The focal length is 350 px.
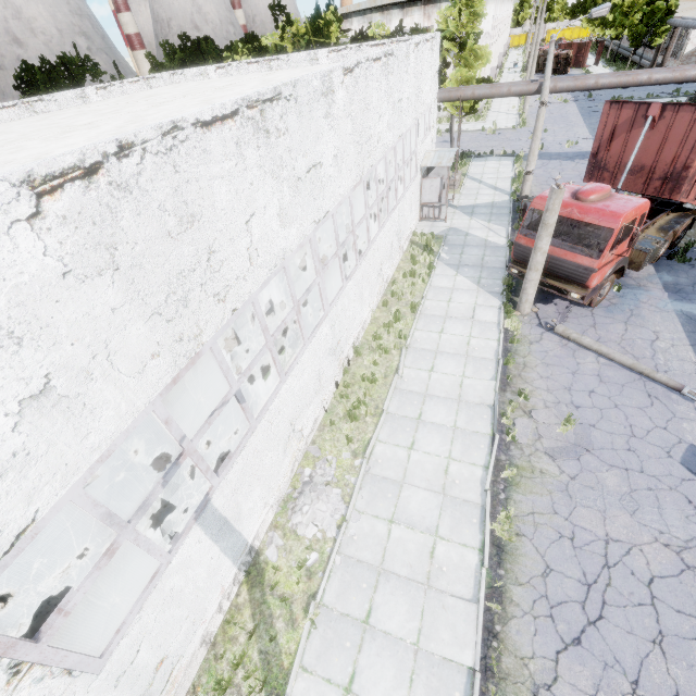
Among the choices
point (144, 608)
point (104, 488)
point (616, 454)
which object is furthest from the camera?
point (104, 488)

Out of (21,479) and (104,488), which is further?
(104,488)

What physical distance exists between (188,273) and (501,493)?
8215 mm

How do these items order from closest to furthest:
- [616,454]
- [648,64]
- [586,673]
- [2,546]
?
[2,546] → [586,673] → [616,454] → [648,64]

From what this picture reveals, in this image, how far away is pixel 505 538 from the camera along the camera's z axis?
7594 millimetres

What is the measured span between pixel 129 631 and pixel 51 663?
1066mm

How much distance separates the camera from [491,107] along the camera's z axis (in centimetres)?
4050

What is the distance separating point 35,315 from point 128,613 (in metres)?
4.43

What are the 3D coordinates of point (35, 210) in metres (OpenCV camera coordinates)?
(-2.87, -1.26, 3.19)

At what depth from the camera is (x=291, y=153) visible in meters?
6.95

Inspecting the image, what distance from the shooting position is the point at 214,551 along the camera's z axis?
654 cm

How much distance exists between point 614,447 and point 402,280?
988cm

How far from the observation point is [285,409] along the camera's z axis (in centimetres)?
831

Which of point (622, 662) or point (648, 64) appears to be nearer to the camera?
point (622, 662)

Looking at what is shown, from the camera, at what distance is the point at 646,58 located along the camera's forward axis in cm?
4684

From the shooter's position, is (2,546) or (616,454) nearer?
(2,546)

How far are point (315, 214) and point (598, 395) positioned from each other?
935cm

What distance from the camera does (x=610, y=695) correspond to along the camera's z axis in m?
5.74

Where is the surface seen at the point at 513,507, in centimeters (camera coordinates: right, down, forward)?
(385, 369, 807)

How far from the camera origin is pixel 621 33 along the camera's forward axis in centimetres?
5169

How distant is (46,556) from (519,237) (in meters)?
16.6

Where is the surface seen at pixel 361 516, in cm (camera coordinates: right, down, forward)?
(33, 402, 833)

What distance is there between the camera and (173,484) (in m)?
9.43
